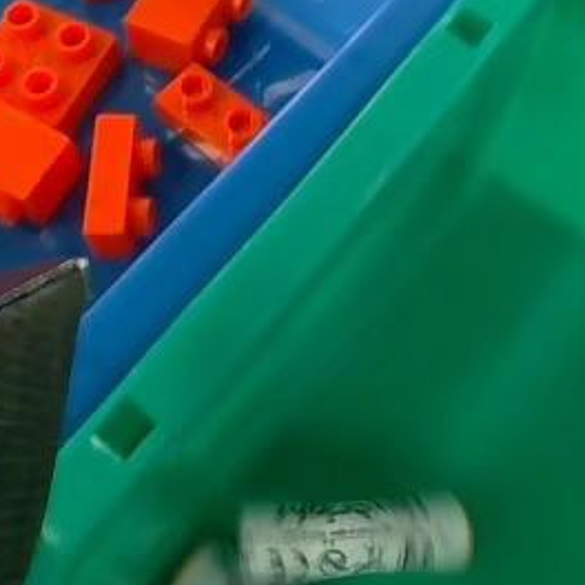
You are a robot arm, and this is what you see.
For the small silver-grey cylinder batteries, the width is 1.4 centimetres.
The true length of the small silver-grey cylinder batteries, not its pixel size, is 5.1 centimetres.
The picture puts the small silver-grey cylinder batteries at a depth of 18.1 centimetres.
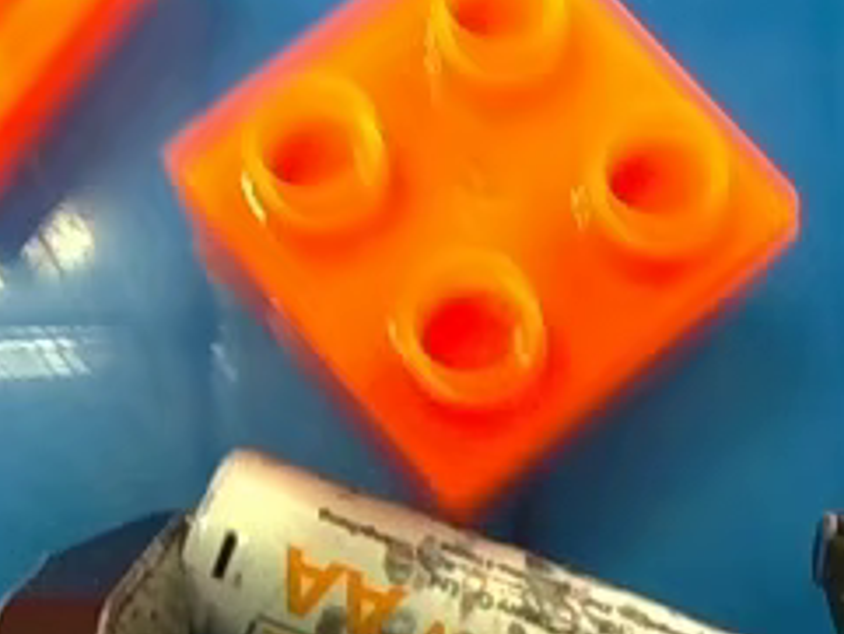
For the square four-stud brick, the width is 3.3 centimetres.
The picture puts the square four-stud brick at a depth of 9.6 centimetres.
